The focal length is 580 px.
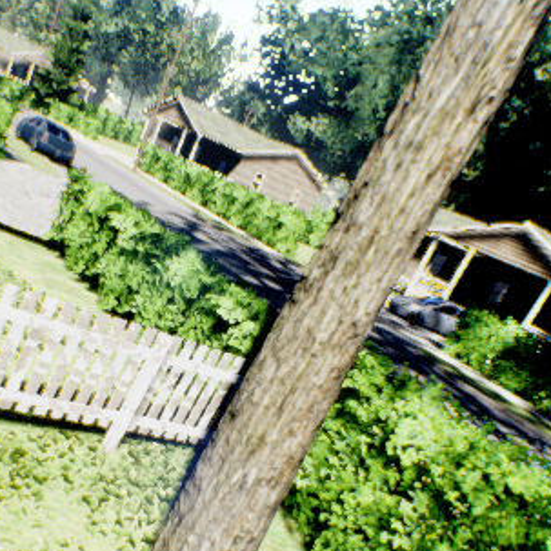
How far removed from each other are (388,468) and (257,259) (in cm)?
2175

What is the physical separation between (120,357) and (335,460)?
2474mm

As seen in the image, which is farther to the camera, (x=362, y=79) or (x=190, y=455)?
(x=362, y=79)

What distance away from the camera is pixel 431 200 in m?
4.23

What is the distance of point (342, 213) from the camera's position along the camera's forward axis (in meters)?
4.29

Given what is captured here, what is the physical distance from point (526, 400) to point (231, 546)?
68.4ft

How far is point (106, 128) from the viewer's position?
72.3m

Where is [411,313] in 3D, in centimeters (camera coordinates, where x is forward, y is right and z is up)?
(2901, 623, -198)

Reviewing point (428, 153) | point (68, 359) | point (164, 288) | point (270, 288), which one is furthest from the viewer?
point (270, 288)

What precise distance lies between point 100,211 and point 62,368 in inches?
252

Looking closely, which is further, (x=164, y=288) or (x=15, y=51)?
(x=15, y=51)

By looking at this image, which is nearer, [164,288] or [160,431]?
[160,431]

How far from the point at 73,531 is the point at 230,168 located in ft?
170

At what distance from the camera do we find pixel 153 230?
1012 centimetres

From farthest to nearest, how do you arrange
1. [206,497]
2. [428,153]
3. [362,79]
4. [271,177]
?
[362,79], [271,177], [206,497], [428,153]

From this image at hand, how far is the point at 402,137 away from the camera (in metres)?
4.16

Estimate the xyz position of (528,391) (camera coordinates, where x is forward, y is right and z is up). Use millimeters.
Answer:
(21963, 8754, -4271)

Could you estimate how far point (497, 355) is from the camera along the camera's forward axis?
76.6ft

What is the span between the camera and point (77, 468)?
5467 mm

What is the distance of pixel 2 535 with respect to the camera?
408cm

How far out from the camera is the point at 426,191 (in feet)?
13.8

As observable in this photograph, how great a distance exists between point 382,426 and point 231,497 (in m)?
2.02

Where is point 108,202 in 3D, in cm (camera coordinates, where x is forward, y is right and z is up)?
(1114, -326, 138)
